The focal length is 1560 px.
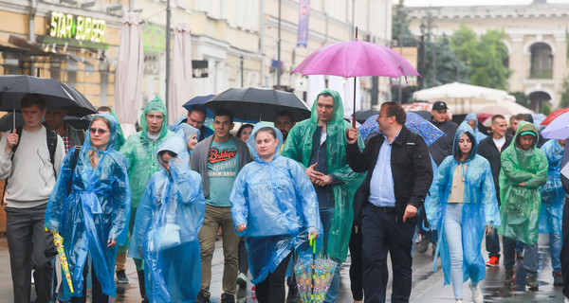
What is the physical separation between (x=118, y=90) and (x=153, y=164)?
15.7m

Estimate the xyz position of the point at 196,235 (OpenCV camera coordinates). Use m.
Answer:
(-0.71, 0.68, 12.58)

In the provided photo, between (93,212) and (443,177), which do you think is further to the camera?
(443,177)

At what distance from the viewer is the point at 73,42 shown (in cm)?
3577

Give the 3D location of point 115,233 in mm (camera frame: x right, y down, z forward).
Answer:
(-1342, 650, 12365)

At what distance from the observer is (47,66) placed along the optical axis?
1391 inches

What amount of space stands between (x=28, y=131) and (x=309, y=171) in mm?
2476

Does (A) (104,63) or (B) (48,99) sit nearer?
(B) (48,99)

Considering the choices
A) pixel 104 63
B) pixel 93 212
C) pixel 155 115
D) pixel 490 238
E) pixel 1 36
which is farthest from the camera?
pixel 104 63

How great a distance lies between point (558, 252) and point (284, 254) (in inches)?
264

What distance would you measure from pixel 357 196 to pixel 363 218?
34 cm

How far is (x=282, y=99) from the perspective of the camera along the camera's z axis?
16383 mm

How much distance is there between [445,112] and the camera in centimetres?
2049

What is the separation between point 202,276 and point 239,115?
3478 millimetres

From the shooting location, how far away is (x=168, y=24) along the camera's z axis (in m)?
36.1

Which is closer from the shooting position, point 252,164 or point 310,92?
point 252,164

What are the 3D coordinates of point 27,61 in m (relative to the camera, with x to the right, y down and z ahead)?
(-5.46, -1.92, 33.11)

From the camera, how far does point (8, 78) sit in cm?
1351

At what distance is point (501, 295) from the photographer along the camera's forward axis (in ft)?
52.5

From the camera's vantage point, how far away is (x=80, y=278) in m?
12.1

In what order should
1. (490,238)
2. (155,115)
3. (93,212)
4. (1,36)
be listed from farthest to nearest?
1. (1,36)
2. (490,238)
3. (155,115)
4. (93,212)

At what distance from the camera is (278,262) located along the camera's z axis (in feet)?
39.8

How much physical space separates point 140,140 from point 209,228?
1.43m
